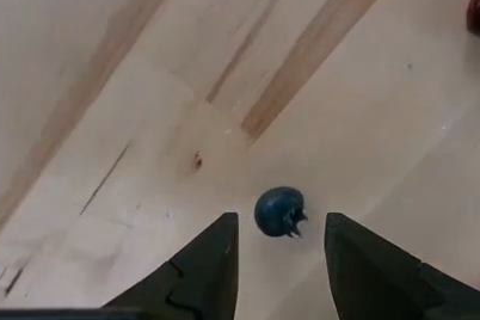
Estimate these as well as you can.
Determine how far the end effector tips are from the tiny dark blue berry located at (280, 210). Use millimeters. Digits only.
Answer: 7
